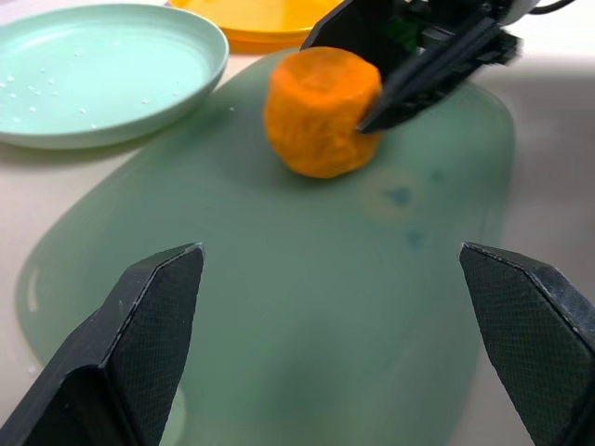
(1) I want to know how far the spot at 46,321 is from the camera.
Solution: About 15.7 centimetres from the camera.
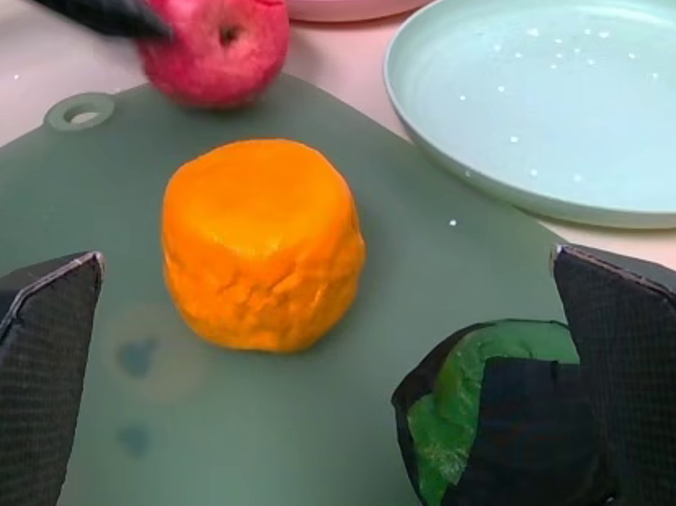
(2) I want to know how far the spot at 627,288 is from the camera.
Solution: About 8.4 centimetres from the camera.
